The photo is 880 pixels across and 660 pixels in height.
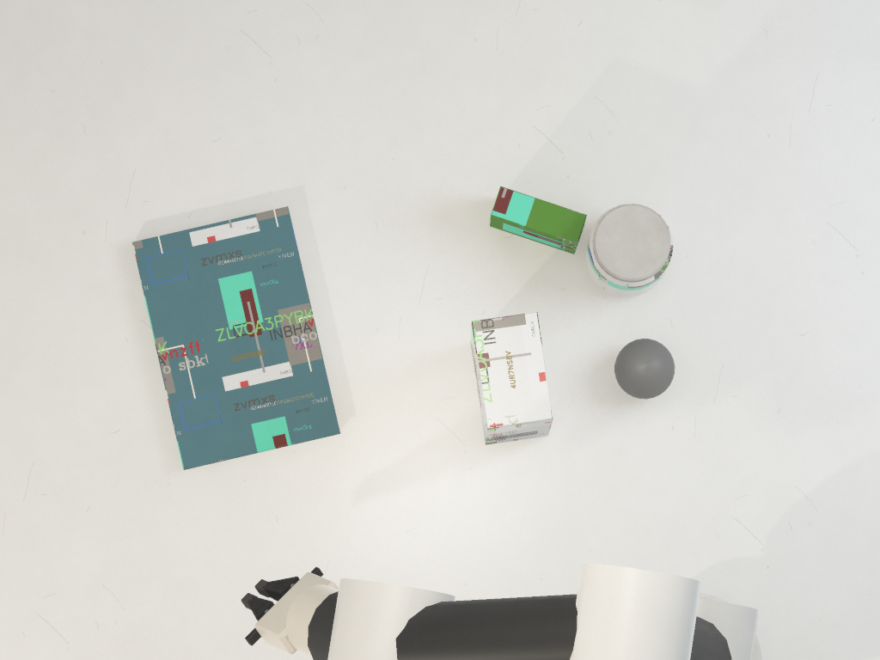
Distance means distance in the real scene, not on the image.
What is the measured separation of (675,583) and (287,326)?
0.59 metres

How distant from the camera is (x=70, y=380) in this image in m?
3.42

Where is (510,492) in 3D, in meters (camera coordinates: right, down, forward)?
(0.066, 0.154, 3.405)

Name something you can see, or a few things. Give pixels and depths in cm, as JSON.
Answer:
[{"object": "jar", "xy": [629, 250], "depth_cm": 333.2}, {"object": "box", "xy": [511, 378], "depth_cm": 324.7}]

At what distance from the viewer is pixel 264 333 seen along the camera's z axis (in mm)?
3410

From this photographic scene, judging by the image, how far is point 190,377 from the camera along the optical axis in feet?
11.17

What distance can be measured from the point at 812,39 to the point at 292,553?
69.8 cm

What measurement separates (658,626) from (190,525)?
605mm

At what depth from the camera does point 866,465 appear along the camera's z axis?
340.7cm

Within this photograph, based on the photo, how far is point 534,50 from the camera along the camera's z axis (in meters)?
3.46

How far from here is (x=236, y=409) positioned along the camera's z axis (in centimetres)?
340.2

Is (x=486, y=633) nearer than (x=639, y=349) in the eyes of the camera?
Yes

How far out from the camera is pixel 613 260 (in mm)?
3331

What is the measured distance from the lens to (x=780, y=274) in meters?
3.43

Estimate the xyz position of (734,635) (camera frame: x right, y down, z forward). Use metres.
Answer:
(0.265, 0.276, 3.255)

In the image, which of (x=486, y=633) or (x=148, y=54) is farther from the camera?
(x=148, y=54)

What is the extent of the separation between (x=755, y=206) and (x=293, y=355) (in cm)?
46.2
